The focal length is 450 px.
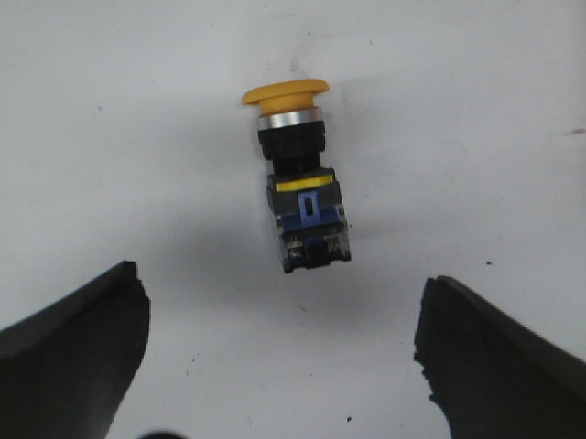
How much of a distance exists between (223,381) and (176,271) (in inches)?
2.34

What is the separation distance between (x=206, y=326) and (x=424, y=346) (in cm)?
12.8

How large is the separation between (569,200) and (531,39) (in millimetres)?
85

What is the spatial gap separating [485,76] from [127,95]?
172 mm

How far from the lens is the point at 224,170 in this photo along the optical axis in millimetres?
211

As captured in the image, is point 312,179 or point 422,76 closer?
point 312,179

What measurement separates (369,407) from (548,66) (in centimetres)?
19.5

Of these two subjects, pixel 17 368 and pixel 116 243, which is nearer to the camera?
pixel 17 368

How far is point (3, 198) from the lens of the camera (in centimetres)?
19.8

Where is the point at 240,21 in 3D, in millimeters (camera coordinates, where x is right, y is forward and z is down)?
(-24, 207, -81)

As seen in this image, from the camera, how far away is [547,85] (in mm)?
229

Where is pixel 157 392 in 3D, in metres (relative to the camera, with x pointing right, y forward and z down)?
(-0.065, 0.215, 0.092)

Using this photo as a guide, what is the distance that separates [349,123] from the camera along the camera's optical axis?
0.714 feet

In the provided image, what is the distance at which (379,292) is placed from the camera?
0.744ft

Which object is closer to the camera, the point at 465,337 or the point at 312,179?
the point at 465,337

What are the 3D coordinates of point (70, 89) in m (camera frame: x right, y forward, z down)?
(-0.098, 0.199, -0.048)

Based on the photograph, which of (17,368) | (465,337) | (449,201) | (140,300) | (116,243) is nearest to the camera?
(17,368)

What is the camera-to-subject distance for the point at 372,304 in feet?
0.744

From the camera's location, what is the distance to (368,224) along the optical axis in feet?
0.732

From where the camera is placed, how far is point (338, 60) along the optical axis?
0.703ft

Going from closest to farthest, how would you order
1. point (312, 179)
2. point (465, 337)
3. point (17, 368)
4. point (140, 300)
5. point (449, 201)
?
point (17, 368) → point (465, 337) → point (140, 300) → point (312, 179) → point (449, 201)

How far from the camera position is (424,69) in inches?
8.67

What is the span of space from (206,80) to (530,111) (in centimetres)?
16.2
